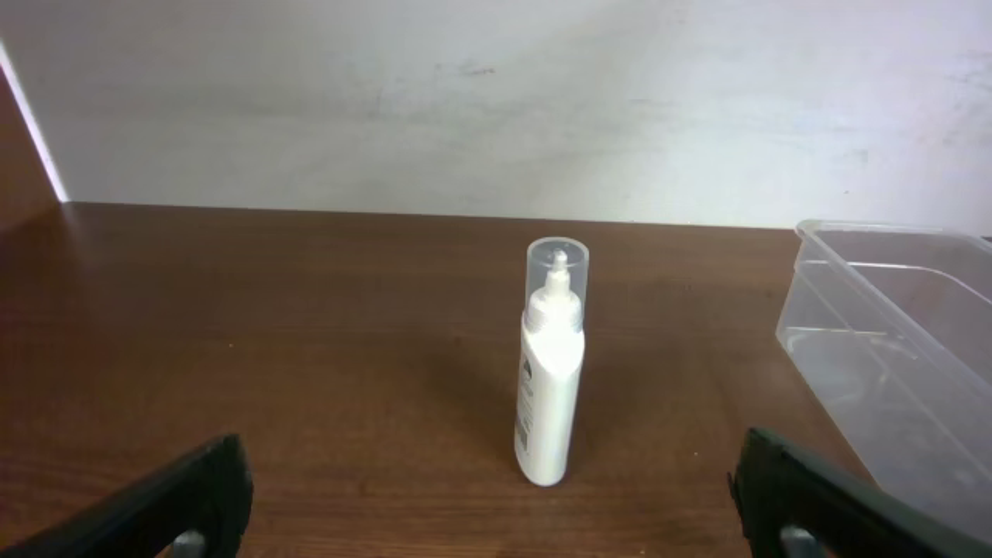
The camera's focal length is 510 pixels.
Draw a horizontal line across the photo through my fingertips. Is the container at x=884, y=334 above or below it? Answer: above
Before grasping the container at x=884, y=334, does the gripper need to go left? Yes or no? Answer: no
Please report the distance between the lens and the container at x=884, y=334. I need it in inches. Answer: 11.4 inches
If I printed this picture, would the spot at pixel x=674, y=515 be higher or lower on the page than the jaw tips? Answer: lower
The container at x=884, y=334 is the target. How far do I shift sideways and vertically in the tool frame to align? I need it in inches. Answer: 8.9 inches right and 3.3 inches down
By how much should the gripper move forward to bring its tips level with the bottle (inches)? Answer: 5.4 inches
